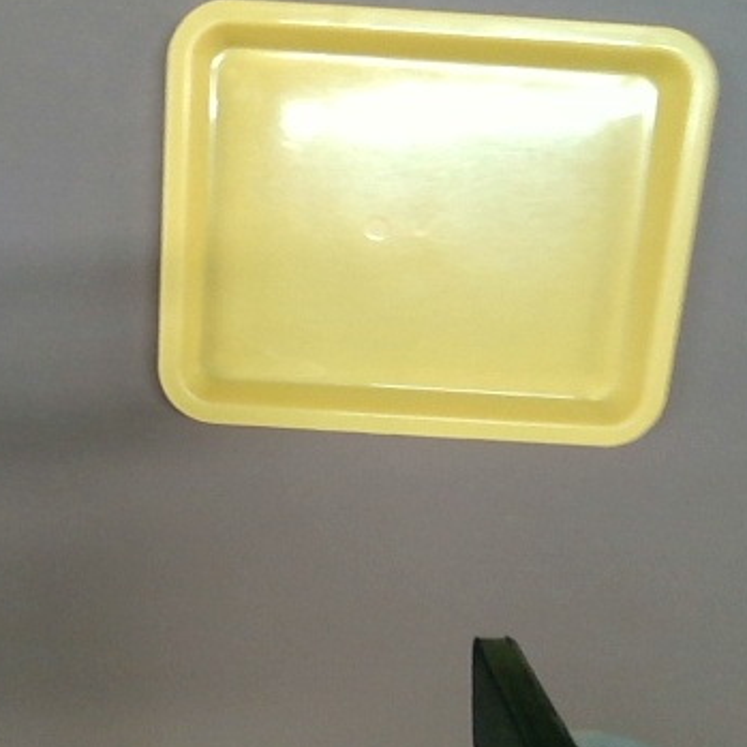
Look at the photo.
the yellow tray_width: 33.1 centimetres
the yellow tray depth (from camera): 54.3 centimetres
